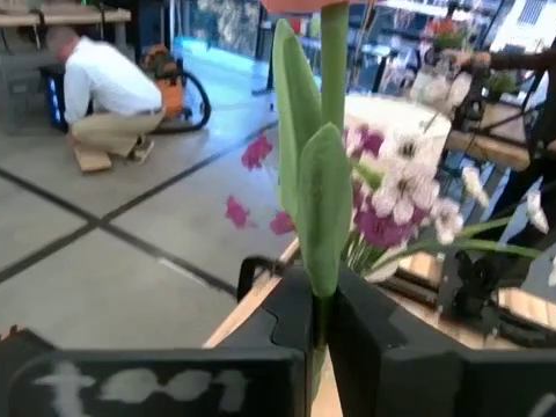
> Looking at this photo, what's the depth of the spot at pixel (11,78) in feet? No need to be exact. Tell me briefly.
The spot at pixel (11,78) sits 10ft from the camera.
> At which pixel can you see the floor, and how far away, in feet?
(175,168), 10ft
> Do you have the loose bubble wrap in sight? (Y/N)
N.
